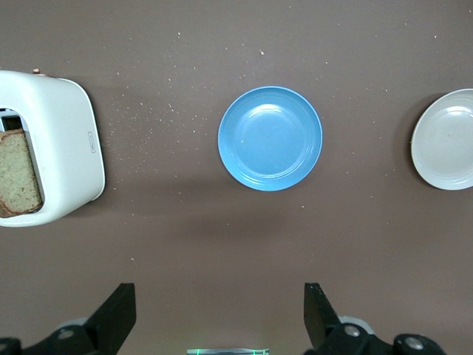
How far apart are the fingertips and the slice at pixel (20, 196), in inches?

14.0 in

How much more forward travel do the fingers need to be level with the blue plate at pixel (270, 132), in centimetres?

40.6 cm

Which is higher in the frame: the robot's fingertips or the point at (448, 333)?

the robot's fingertips

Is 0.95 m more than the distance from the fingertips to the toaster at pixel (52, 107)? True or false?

true

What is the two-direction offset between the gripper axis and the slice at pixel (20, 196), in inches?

left: 11.1 in / up: 0.9 in

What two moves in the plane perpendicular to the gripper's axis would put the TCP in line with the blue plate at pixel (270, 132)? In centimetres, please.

right: 7.0 cm / up: 12.0 cm

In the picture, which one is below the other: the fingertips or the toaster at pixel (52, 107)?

the fingertips

